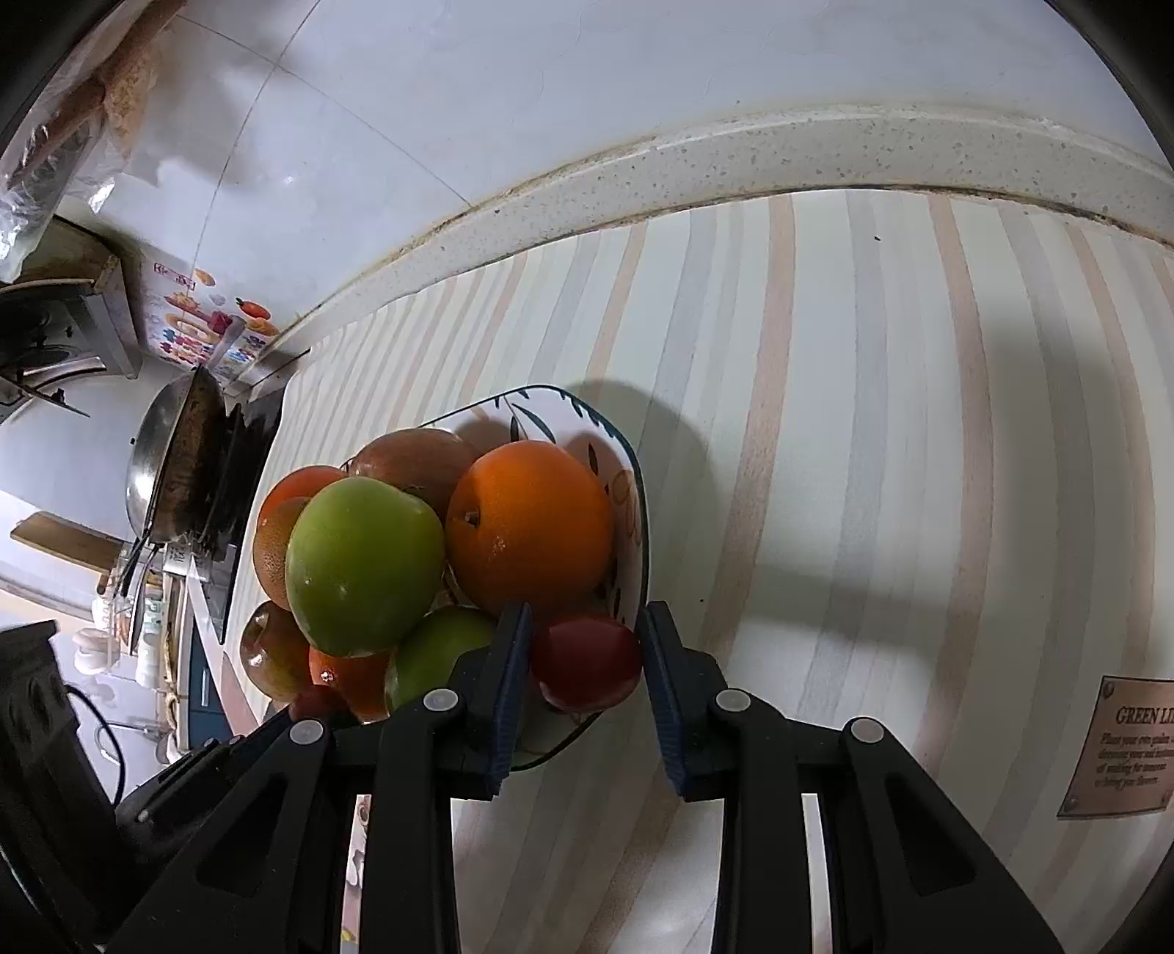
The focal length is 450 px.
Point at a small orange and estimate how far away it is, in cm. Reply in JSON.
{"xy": [527, 525], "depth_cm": 13.2}
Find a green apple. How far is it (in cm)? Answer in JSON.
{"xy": [365, 558], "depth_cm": 12.0}
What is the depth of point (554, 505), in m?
0.13
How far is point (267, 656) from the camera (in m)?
0.19
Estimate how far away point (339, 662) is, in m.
0.17
